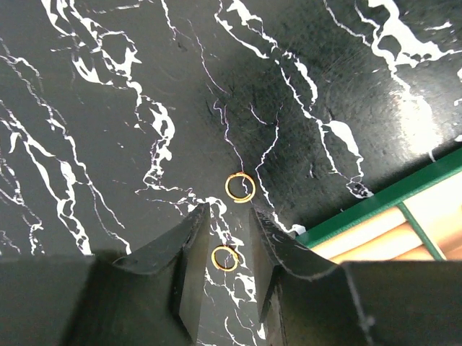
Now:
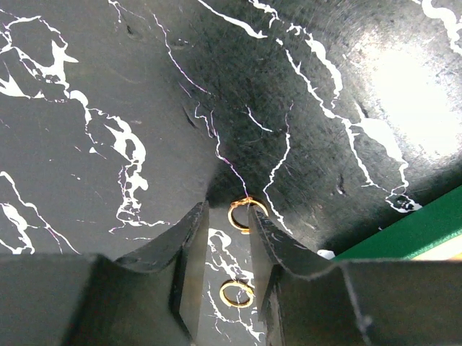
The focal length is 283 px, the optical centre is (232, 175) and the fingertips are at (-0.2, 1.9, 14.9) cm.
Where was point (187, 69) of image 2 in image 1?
[213, 74]
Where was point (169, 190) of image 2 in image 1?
[186, 162]
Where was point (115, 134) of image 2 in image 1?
[155, 115]
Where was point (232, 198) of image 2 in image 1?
[231, 172]
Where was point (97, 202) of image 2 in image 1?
[131, 167]
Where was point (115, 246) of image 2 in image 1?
[137, 205]
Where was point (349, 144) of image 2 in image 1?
[320, 139]
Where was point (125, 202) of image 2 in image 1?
[152, 169]
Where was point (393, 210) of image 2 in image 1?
[351, 195]
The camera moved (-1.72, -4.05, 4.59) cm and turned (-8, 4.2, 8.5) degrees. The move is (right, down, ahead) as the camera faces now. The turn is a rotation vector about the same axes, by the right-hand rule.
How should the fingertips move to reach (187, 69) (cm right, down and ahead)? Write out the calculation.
Same point in image 1: (213, 74)
Lens distortion: small
Without the rotation = (213, 74) rotated by (8, -4.2, -8.5) degrees = (171, 32)
Shift in y = 32 - 69 = -37 px
Pixels from centre = 32 - 175 = -143 px
Depth = (focal length * move down - pixels from centre * move ahead) / shift = (283 * (-4.05) - (-143) * 4.59) / (-37) = (-1146.15 - (-656.37)) / (-37) = -489.78 / (-37) = 13.2 cm
Right of the camera = (x - centre x) * depth / focal length = (187 - 232) * 13.2 / 283 = -2.1 cm
Down from the camera = (y - centre y) * depth / focal length = (69 - 175) * 13.2 / 283 = -4.9 cm
From the fingertips = (right, down, depth) - fingertips = (-2.1, -4.9, 13.2) - (-0.2, 1.9, 14.9) = (-1.9, -6.8, -1.7) cm
If I closed now, would that point be between the fingertips? no
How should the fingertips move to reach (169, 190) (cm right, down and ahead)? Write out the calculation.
Same point in image 1: (186, 162)
Lens distortion: small
Without the rotation = (186, 162) rotated by (8, -4.2, -8.5) degrees = (159, 130)
Shift in y = 130 - 190 = -60 px
Pixels from centre = 130 - 175 = -45 px
Depth = (focal length * move down - pixels from centre * move ahead) / shift = (283 * (-4.05) - (-45) * 4.59) / (-60) = (-1146.15 - (-206.55)) / (-60) = -939.6 / (-60) = 15.7 cm
Right of the camera = (x - centre x) * depth / focal length = (169 - 232) * 15.7 / 283 = -3.5 cm
Down from the camera = (y - centre y) * depth / focal length = (190 - 175) * 15.7 / 283 = 0.8 cm
From the fingertips = (right, down, depth) - fingertips = (-3.5, 0.8, 15.7) - (-0.2, 1.9, 14.9) = (-3.3, -1.1, 0.8) cm
If I closed now, would that point be between the fingertips? maybe
